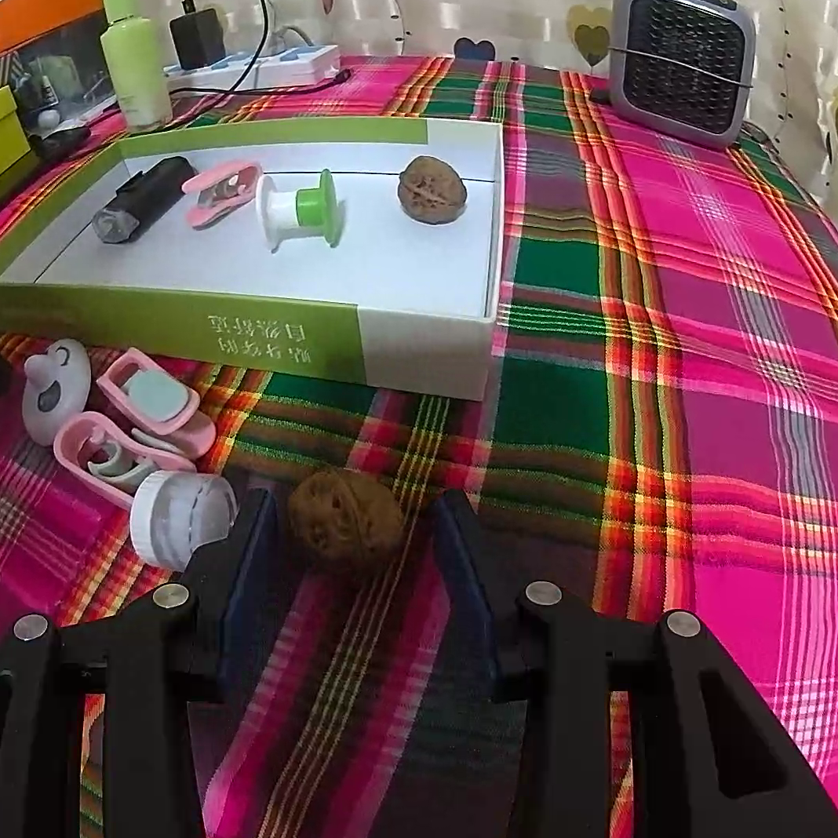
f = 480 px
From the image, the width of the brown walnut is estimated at 3 centimeters.
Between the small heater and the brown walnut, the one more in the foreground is the brown walnut.
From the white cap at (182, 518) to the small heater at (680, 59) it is 41 centimeters.
